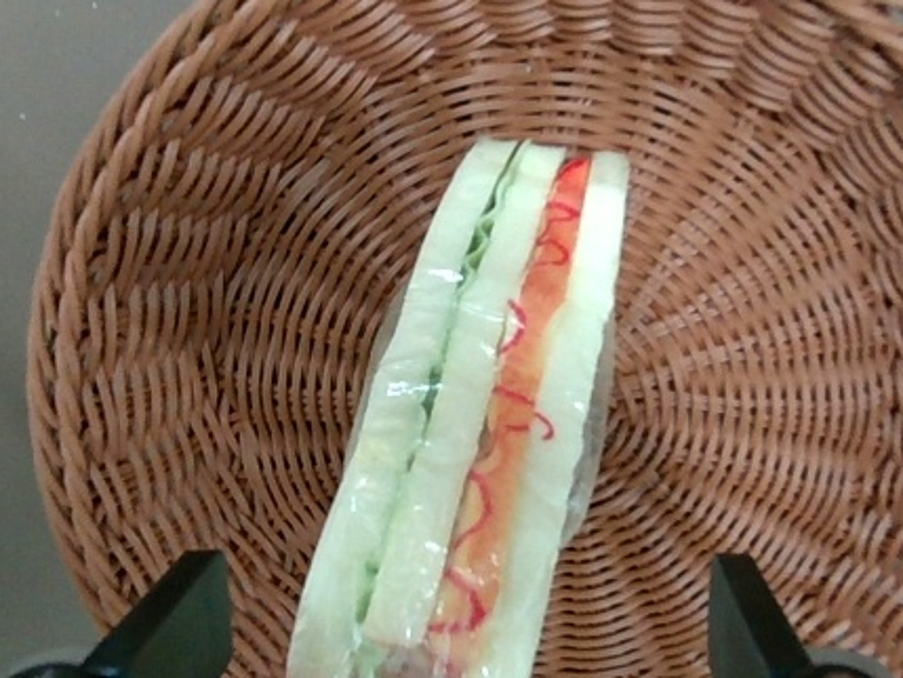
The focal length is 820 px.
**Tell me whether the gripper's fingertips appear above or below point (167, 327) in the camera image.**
below

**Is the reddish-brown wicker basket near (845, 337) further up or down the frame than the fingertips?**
up

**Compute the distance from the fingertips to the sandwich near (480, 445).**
26 mm

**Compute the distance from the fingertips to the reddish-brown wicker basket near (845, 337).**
152 mm

